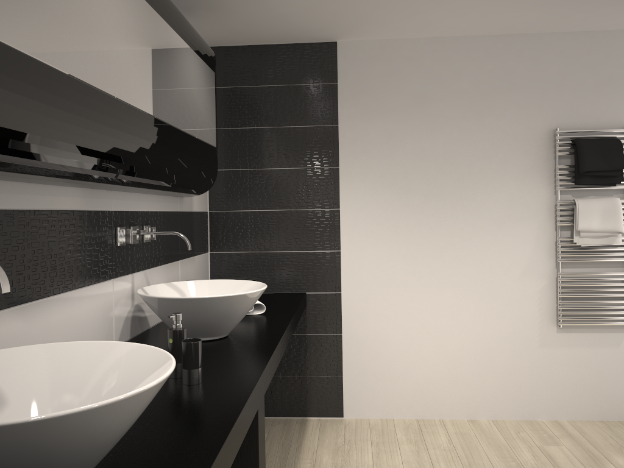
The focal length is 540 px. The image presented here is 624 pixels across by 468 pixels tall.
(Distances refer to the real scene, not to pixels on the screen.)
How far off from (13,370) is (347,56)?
289 centimetres

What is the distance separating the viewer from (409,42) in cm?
358

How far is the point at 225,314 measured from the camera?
2200 millimetres

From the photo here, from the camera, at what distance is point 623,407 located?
3.49 metres

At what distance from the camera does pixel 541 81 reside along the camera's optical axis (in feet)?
11.5

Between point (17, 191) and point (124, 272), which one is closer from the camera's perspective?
point (17, 191)

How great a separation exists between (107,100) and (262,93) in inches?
83.9

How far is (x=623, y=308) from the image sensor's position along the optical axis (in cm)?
345

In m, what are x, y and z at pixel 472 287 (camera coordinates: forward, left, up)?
(3.56, -1.06, -0.47)

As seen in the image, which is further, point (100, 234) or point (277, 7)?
point (277, 7)

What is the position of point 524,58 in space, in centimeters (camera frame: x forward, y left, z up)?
(353, -139, 103)

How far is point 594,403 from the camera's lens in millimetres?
3505

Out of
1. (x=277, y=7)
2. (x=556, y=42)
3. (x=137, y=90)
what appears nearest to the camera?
(x=137, y=90)

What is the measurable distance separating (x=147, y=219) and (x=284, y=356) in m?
1.54

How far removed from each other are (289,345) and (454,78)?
209cm

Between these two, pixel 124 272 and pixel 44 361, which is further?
pixel 124 272

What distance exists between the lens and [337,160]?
3.61m

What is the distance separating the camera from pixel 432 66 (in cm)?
357

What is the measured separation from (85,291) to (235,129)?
1931 millimetres

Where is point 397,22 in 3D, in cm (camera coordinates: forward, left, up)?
(328, -52, 118)

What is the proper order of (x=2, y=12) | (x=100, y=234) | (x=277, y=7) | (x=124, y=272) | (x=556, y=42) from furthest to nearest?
(x=556, y=42) > (x=277, y=7) > (x=124, y=272) > (x=100, y=234) > (x=2, y=12)

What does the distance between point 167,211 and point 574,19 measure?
8.75 feet

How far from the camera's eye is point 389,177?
359cm
